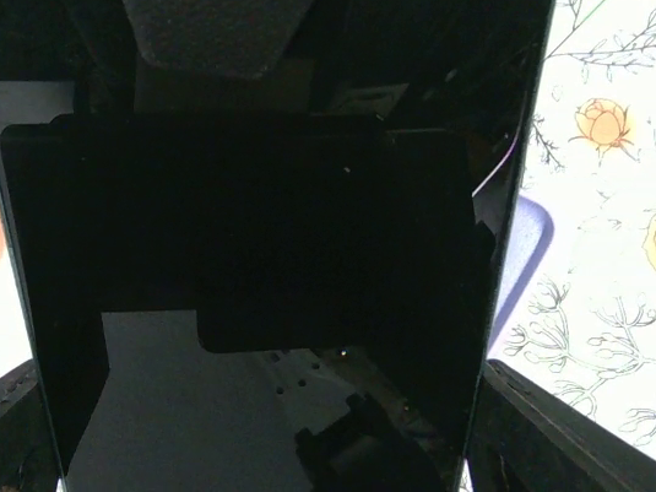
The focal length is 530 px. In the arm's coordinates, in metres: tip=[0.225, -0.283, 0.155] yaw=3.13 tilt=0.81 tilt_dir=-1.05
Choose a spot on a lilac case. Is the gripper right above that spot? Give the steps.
Lilac case: pixel (533, 222)
Spot straight below the gripper: (266, 388)
Offset right in the image ≈ 0.042 m
Offset up in the image ≈ 0.049 m
Image right, in the arm's axes = (cos(yaw), sin(yaw)) = (cos(3.13), sin(3.13)) = (-1.000, 0.012)
Image up, in the arm's axes = (-sin(yaw), cos(yaw)) = (-0.012, -1.000)
Move = offset right · image right + offset up · image up = 0.042 · (-1.000, 0.012) + 0.049 · (-0.012, -1.000) = (-0.043, -0.048) m
Goal = tip + move = (0.225, -0.283) + (-0.043, -0.048) = (0.182, -0.331) m
Length of the move = √((-0.043)² + (-0.048)²) = 0.064 m
Lined up (within 0.02 m)? 0.064 ≥ 0.02, so no
